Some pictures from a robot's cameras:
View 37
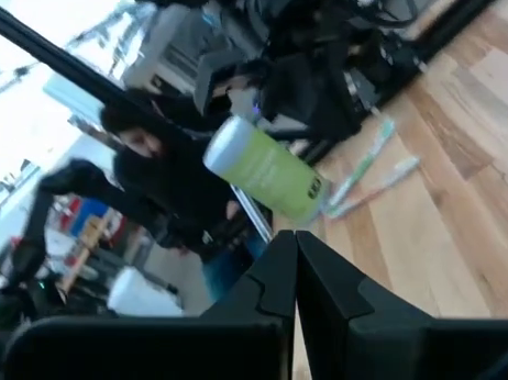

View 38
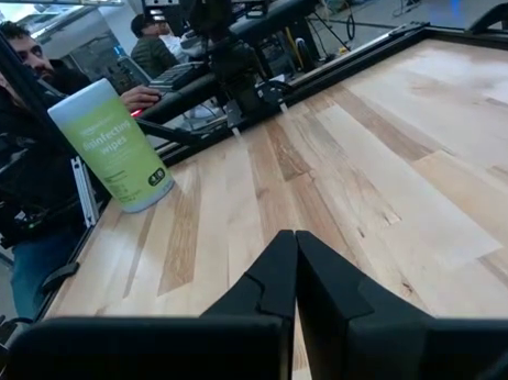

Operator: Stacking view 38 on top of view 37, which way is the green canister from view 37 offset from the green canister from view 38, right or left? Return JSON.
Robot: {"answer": "right"}
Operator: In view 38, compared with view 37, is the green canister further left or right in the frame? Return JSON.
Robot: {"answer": "left"}
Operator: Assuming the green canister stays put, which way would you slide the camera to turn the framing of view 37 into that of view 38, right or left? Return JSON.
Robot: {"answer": "right"}
